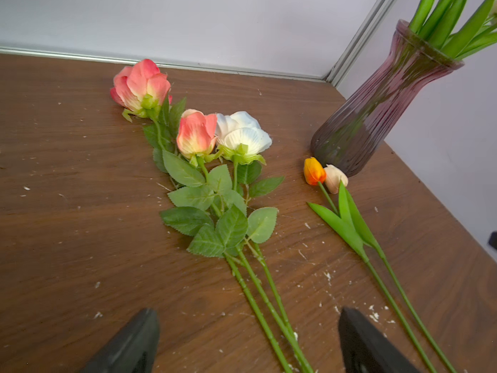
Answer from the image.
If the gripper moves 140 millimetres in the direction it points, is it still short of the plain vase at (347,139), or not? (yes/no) yes
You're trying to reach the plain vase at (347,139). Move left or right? right
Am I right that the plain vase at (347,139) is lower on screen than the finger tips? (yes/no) no
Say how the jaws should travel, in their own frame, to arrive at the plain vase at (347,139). 168 millimetres right, 42 millimetres down and 320 millimetres forward
